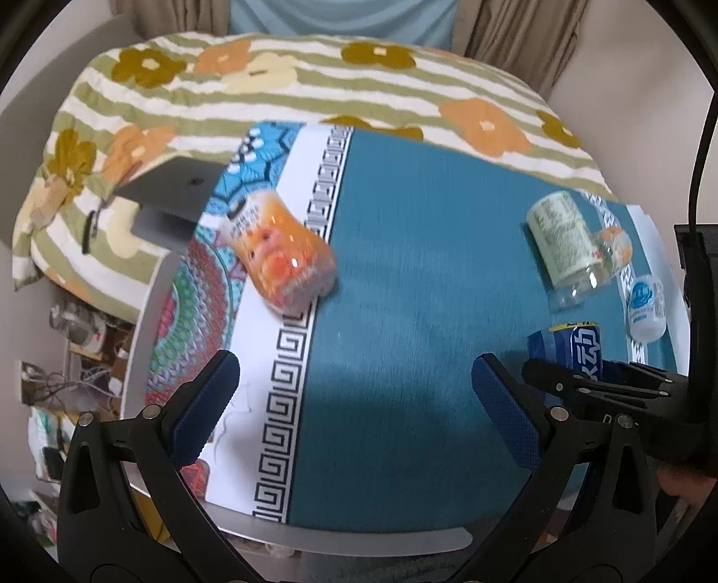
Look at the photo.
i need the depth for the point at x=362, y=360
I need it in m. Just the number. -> 0.203
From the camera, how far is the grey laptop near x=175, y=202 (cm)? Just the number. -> 36.7
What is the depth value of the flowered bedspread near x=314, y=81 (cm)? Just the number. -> 65.0
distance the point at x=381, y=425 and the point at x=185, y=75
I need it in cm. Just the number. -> 113.0
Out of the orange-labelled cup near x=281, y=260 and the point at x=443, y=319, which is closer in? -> orange-labelled cup near x=281, y=260
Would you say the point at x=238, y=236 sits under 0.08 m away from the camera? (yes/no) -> no
